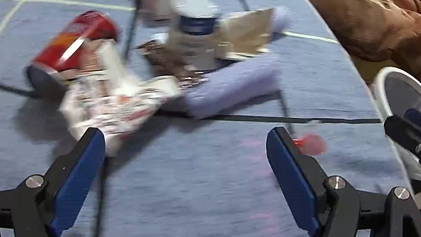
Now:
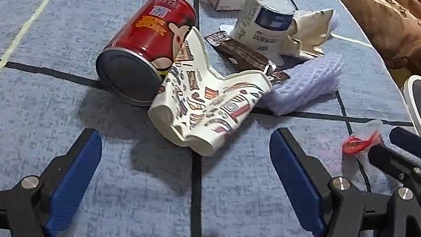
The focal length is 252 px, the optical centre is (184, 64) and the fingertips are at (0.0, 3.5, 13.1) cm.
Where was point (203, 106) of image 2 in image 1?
[111, 111]
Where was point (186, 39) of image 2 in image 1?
[99, 51]
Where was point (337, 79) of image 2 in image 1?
[275, 79]
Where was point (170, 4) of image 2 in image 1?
[90, 20]
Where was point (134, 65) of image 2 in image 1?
[47, 77]
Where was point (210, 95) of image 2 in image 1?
[125, 100]
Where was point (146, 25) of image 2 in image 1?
[60, 42]
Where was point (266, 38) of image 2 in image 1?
[189, 43]
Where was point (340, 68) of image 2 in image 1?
[276, 68]
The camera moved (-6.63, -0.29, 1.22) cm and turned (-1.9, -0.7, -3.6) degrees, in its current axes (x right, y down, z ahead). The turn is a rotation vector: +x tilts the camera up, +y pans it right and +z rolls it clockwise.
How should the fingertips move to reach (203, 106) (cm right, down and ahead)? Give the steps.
In image 1: (111, 111)
Lens distortion: small
With the camera's turn undone = (111, 111) rotated by (1.9, 0.7, 3.6) degrees = (112, 98)
Disparity in x = 112 − 203 = -91 px
Pixels from centre = 112 − 184 = -72 px
Depth = (focal length × move right − pixels from centre × move ahead) / disparity = (252 × (-6.63) − (-72) × 1.22) / (-91) = (-1670.76 − (-87.84)) / (-91) = -1582.92 / (-91) = 17.4 cm
Right of the camera = (x − centre x) × depth / focal length = (203 − 184) × 17.4 / 252 = 1.3 cm
Down from the camera = (y − centre y) × depth / focal length = (106 − 64) × 17.4 / 252 = 2.9 cm
Offset = (right, down, depth) − fingertips = (1.3, 2.9, 17.4) − (0.0, 3.5, 13.1) = (1.3, -0.6, 4.3) cm
Between the fingers? no
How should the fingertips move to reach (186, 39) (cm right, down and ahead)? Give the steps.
In image 1: (99, 51)
Lens distortion: small
With the camera's turn undone = (99, 51) rotated by (1.9, 0.7, 3.6) degrees = (103, 37)
Disparity in x = 103 − 186 = -83 px
Pixels from centre = 103 − 184 = -81 px
Depth = (focal length × move right − pixels from centre × move ahead) / disparity = (252 × (-6.63) − (-81) × 1.22) / (-83) = (-1670.76 − (-98.82)) / (-83) = -1571.94 / (-83) = 18.9 cm
Right of the camera = (x − centre x) × depth / focal length = (186 − 184) × 18.9 / 252 = 0.1 cm
Down from the camera = (y − centre y) × depth / focal length = (39 − 64) × 18.9 / 252 = -1.9 cm
Offset = (right, down, depth) − fingertips = (0.1, -1.9, 18.9) − (0.0, 3.5, 13.1) = (0.1, -5.4, 5.8) cm
Between the fingers? no
